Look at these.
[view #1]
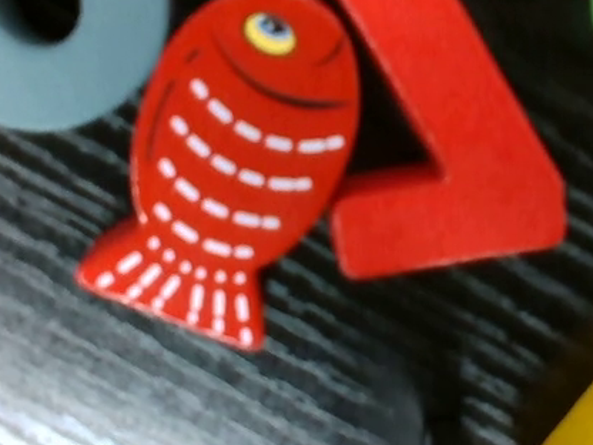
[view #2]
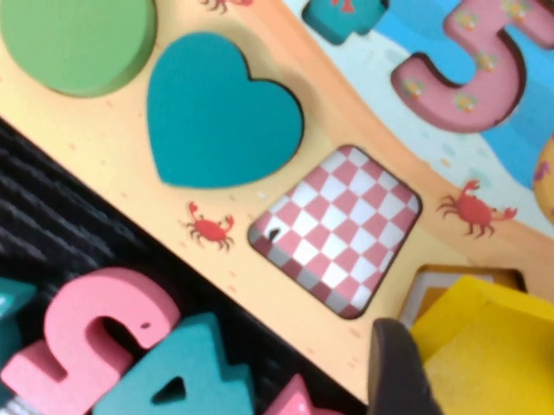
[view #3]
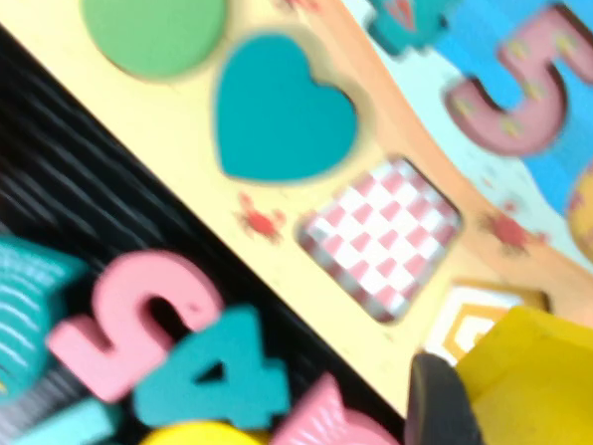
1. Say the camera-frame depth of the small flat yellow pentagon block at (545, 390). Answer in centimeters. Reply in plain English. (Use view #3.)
Estimated at 11.3 cm.
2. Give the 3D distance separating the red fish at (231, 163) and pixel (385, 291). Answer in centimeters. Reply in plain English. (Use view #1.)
Around 3.1 cm, point to point.
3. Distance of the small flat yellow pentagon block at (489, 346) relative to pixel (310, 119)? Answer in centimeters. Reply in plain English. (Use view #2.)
Close to 6.4 cm.
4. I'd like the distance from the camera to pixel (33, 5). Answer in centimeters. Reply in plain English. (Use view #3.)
Roughly 15.2 cm.
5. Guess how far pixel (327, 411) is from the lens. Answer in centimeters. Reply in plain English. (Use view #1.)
11.8 cm.
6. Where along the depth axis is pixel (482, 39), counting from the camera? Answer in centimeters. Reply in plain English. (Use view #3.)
Around 15.2 cm.
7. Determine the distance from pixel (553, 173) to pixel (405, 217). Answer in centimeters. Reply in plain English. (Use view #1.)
approx 1.7 cm
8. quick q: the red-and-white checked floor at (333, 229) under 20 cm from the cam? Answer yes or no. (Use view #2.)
yes
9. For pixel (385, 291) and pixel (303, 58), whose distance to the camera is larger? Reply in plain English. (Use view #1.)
I think pixel (385, 291).
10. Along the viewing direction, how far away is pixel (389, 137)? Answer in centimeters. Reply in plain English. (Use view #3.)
15.2 cm.
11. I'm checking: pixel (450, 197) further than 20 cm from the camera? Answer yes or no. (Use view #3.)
no
